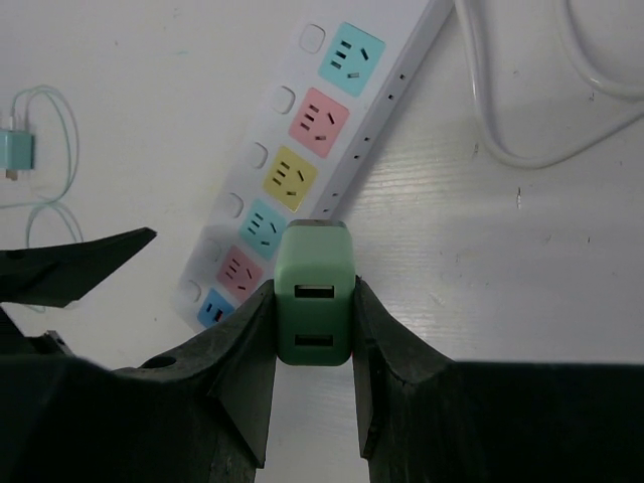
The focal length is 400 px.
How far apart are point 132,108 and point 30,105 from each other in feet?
0.596

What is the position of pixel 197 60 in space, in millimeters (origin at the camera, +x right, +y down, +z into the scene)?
(-111, -149, 328)

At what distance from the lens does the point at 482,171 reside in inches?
9.22

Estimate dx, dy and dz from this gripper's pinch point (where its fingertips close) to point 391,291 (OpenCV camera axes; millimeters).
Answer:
(47, 17, 121)

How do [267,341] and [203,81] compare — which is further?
[203,81]

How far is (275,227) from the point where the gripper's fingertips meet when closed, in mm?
133

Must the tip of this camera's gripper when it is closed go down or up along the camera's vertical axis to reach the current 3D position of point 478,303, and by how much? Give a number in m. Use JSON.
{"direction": "down", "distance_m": 0.021}

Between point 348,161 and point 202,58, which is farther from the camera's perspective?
point 202,58

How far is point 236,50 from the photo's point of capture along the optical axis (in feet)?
1.009

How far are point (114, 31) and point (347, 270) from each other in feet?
1.256

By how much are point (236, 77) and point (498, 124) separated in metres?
0.200

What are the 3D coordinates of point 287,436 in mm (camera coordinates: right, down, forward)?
(-8, 37, 75)

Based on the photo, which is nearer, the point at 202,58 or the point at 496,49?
the point at 496,49

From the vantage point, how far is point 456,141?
0.785 feet

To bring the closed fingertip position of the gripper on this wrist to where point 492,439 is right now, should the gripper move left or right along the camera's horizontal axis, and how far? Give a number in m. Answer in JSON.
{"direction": "right", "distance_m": 0.018}

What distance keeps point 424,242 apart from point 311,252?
142 mm

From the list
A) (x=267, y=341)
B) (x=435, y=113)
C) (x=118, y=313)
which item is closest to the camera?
(x=267, y=341)

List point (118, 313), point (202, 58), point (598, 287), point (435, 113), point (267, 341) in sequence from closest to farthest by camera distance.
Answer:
point (267, 341), point (598, 287), point (435, 113), point (202, 58), point (118, 313)

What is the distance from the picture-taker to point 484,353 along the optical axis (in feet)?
0.805

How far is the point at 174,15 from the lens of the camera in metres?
0.333

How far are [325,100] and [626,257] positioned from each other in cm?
19.0

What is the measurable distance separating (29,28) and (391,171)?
45.3 cm

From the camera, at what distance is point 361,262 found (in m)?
0.278

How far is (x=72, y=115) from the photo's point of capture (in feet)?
1.368

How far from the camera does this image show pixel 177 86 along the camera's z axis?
342 millimetres

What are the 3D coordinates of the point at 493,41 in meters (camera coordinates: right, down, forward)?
(0.093, -0.113, 0.224)

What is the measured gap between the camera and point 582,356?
22.0cm
